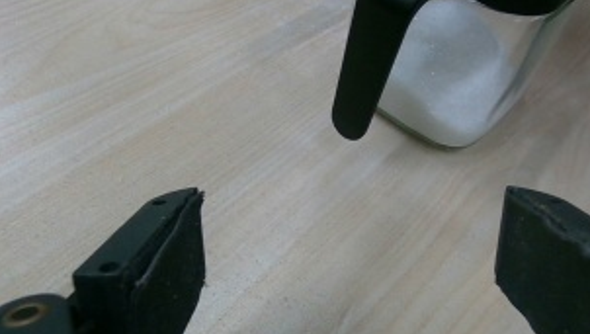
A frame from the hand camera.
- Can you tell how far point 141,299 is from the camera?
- It's roughly 2.7 inches from the lens.
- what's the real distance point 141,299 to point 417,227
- They're about 4.4 inches apart.
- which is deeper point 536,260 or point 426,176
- Point 426,176 is further.
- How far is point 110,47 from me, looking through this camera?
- The camera is 8.3 inches from point 110,47.
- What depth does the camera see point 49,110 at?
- Roughly 7.2 inches from the viewpoint.
